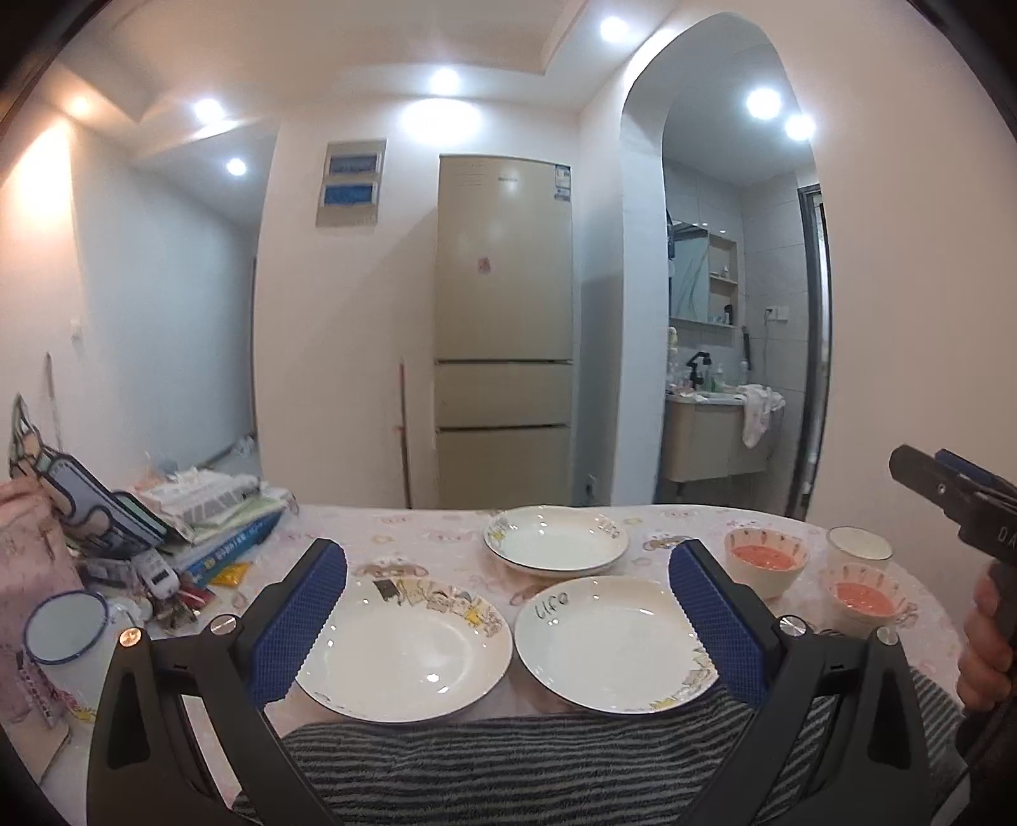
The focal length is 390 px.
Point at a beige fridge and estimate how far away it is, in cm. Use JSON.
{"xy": [503, 293], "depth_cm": 136.4}
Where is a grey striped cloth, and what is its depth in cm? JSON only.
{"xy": [482, 758], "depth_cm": 17.6}
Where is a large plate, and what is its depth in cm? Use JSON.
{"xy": [612, 643], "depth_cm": 32.7}
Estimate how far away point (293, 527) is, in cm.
55.1
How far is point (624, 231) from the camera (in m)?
1.477
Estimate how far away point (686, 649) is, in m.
0.304
